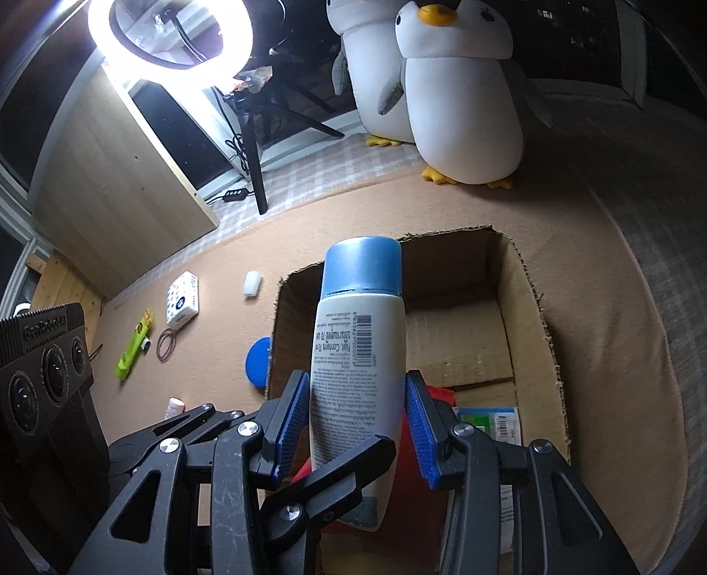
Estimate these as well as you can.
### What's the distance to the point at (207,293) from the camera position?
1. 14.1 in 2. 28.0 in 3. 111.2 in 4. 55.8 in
1. 14.1 in

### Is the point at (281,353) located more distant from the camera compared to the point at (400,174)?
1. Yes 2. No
2. No

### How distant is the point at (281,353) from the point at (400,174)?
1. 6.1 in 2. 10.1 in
2. 10.1 in

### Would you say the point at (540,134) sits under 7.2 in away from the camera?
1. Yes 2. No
2. No

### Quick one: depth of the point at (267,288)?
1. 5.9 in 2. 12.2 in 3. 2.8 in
2. 12.2 in

